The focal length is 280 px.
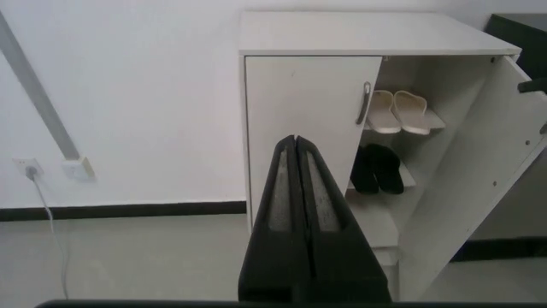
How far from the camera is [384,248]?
3.399 feet

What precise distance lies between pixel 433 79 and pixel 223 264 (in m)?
0.899

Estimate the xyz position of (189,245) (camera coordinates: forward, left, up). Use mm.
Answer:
(1059, 313, -335)

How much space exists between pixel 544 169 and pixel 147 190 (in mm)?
1252

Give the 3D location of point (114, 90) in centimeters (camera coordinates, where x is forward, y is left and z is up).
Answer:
(78.1, 44.0, 18.8)

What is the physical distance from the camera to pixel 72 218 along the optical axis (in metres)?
1.107

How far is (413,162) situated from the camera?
85.2 centimetres

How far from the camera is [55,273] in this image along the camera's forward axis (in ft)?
3.224

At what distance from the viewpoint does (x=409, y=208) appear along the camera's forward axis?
0.888 m

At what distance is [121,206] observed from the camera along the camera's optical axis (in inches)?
42.55

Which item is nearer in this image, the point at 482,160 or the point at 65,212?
the point at 482,160

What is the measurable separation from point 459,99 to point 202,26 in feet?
2.103

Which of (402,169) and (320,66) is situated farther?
(402,169)

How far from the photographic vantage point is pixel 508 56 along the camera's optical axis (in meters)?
0.519

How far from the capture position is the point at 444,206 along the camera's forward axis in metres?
0.729

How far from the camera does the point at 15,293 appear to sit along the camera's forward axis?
36.95 inches

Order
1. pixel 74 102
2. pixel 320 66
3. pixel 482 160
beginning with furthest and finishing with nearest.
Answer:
pixel 74 102 > pixel 482 160 > pixel 320 66

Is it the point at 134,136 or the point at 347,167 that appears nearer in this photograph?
the point at 347,167

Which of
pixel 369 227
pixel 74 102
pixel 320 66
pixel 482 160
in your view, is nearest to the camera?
pixel 320 66

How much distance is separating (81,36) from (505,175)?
1002mm

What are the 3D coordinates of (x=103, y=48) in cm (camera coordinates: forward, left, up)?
(70.8, 42.8, 27.8)

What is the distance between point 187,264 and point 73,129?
23.01 inches

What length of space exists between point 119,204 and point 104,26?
2.191 ft
